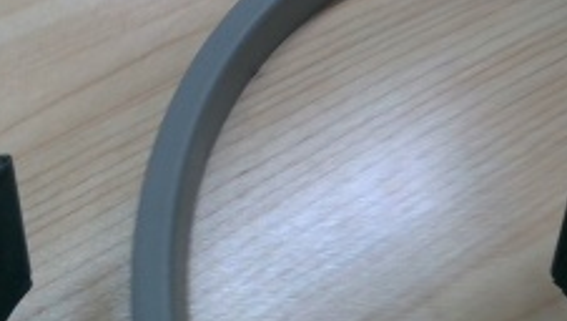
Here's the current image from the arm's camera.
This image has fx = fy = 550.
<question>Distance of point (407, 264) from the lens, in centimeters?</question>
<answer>11.8 cm</answer>
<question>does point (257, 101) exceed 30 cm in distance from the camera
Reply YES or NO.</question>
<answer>NO</answer>
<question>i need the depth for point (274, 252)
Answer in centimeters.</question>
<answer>11.8 cm</answer>
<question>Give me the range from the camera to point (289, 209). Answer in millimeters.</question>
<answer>123 mm</answer>
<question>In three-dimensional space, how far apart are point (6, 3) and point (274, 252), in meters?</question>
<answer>0.102 m</answer>
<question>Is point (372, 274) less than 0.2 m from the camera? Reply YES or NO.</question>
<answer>YES</answer>
